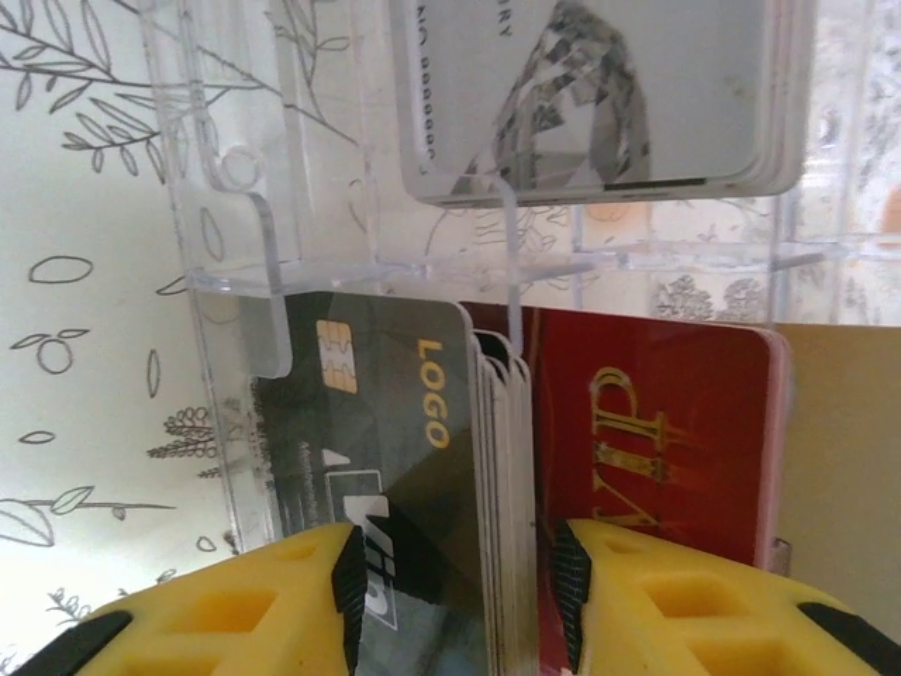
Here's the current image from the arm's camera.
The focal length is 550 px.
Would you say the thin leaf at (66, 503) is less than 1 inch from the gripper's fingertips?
No.
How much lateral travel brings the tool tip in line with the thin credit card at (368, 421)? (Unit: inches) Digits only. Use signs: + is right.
-0.6
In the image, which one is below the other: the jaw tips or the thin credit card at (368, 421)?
The jaw tips.
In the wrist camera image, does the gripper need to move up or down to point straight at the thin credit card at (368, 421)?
up
